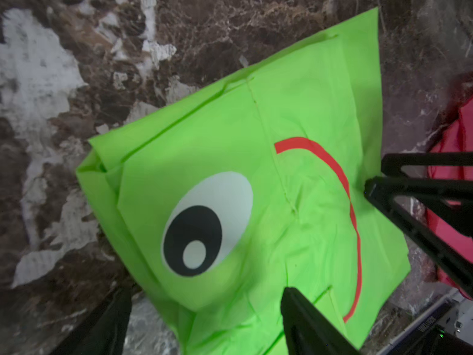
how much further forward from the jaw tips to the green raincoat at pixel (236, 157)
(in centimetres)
4.1 cm.
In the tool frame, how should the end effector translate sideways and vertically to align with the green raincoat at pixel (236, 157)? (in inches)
Right: 0.6 in, up: 1.9 in.
